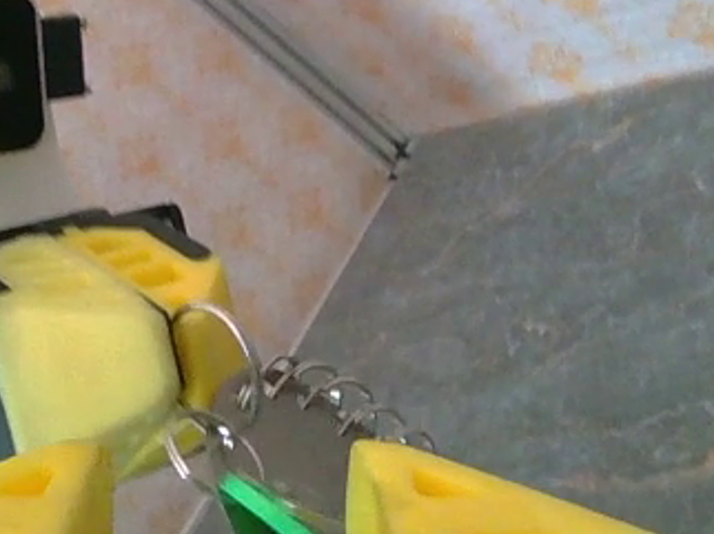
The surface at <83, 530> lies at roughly 0.078 metres from the camera.
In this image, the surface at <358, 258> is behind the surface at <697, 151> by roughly 0.266 metres.
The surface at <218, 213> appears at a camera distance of 0.903 metres.
